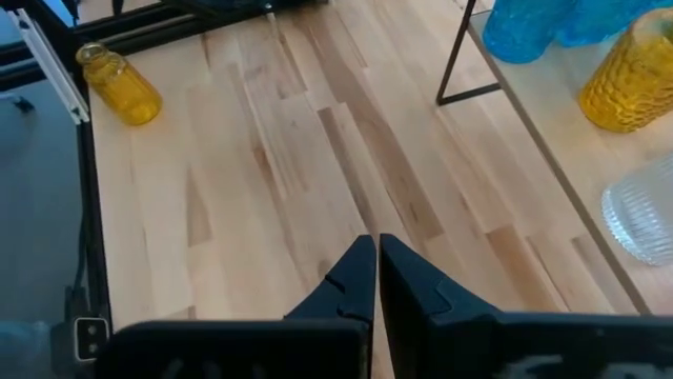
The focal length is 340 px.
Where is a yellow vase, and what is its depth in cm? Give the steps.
Pixel: (127, 93)
Opposite edges: (102, 97), (133, 67)
Span in pixels = sqrt((133 - 102)**2 + (97 - 67)**2) = 43 px
Physical span ~ 5.6 cm
Depth = focal length * physical span / span in pixels = 340 * 5.6 / 43 = 44.3 cm
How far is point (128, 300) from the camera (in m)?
0.400
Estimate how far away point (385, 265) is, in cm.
8.7
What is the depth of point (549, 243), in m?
0.411
